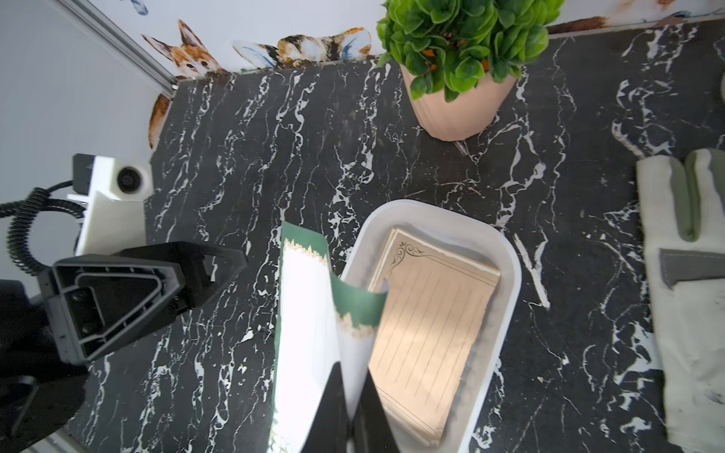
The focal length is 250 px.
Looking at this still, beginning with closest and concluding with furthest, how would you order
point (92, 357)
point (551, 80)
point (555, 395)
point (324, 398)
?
point (324, 398) → point (92, 357) → point (555, 395) → point (551, 80)

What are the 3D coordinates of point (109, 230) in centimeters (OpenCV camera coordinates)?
(-19.2, 0.0, 20.1)

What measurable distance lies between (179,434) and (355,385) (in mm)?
468

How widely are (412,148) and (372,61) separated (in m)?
0.178

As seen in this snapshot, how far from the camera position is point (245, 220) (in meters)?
0.443

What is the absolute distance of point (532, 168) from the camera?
31.1 cm

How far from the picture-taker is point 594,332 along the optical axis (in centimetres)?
25.5

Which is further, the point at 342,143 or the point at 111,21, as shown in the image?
the point at 111,21

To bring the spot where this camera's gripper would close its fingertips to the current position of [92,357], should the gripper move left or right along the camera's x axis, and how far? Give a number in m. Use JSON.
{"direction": "left", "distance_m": 0.162}

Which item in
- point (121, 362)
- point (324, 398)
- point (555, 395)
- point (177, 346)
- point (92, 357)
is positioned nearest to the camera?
point (324, 398)

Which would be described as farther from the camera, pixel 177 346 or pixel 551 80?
pixel 177 346

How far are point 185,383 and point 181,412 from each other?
0.037 meters

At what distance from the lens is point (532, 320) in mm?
275

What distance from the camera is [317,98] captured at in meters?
0.458

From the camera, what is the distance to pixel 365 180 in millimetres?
384

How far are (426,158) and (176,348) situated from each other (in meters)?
0.491

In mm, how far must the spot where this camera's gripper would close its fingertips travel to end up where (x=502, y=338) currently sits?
191

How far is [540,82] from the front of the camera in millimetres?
334

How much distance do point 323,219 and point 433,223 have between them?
16.8 centimetres

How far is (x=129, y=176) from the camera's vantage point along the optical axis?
0.208 m

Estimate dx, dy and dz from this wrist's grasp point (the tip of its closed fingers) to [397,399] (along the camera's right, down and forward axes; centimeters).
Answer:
(5.1, 12.7, 18.8)

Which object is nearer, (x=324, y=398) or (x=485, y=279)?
(x=324, y=398)

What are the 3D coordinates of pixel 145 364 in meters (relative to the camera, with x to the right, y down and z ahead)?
(-0.356, 0.217, 0.438)

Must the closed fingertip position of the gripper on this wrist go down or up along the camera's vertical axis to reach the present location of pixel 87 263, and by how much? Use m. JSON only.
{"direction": "up", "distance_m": 0.031}

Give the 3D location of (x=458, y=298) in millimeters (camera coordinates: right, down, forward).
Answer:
(122, 74, 290)

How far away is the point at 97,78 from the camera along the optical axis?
52.9 centimetres

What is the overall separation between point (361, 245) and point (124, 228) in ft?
0.715
